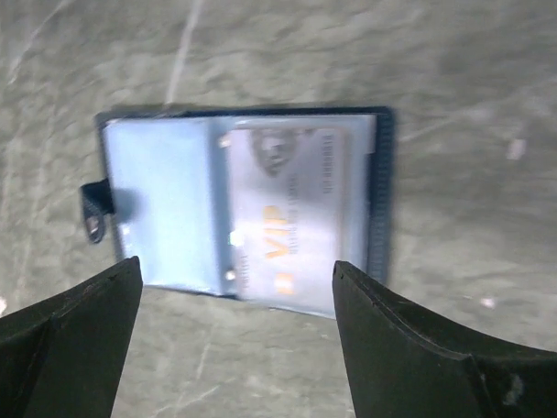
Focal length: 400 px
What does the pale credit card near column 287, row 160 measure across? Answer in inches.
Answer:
2.1 in
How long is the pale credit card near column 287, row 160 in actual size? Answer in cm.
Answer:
8.9 cm
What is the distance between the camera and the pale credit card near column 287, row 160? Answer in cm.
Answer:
17.9 cm
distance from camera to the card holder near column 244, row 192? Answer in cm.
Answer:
19.3 cm
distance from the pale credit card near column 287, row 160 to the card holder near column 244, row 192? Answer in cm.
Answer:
2.7 cm
